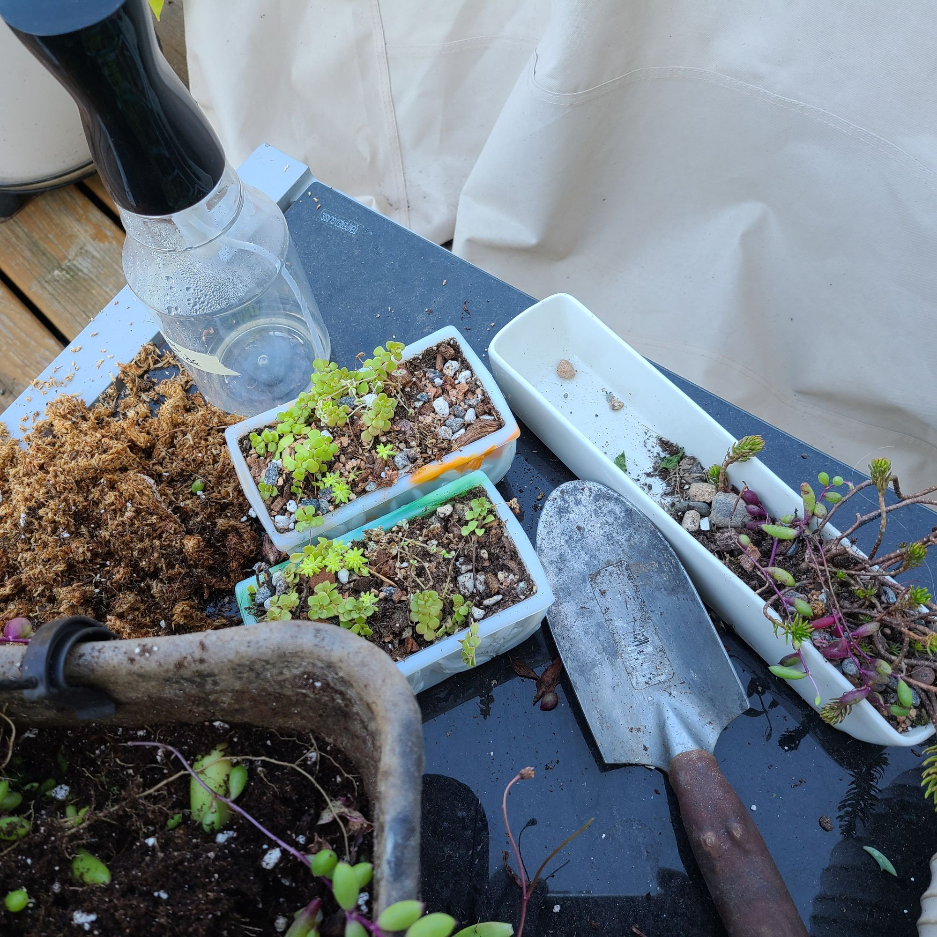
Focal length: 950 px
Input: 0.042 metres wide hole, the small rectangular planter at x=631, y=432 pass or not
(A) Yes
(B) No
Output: B
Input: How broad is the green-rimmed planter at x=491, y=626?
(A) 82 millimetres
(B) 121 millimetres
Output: A
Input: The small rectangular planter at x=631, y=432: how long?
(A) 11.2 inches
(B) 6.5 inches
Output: A
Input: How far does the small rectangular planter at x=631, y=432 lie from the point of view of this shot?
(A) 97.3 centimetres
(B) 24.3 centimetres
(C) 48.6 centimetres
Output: C
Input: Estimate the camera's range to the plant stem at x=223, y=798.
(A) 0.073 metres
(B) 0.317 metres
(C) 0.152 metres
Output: B
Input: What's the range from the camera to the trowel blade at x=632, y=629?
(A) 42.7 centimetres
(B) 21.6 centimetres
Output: A
